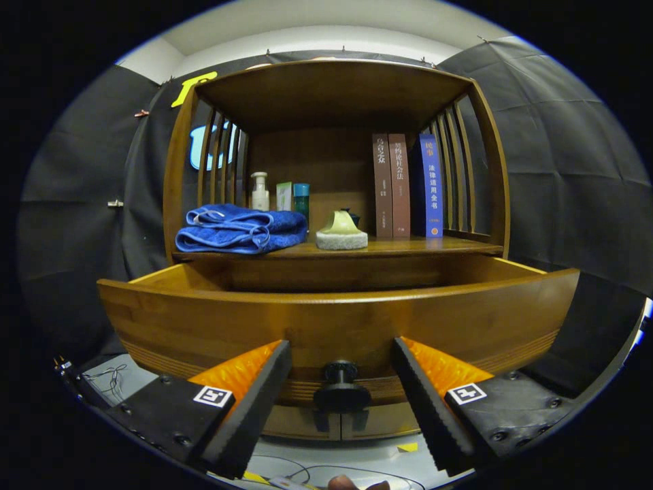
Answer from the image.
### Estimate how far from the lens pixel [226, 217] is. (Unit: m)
0.357

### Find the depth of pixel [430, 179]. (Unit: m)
0.428

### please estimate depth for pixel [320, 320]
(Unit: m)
0.137

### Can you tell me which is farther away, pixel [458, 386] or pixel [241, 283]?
pixel [241, 283]

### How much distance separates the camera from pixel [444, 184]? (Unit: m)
0.470

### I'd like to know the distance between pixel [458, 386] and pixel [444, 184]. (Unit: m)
0.525

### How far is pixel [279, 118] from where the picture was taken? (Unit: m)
0.508

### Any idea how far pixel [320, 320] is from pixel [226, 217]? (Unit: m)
0.299

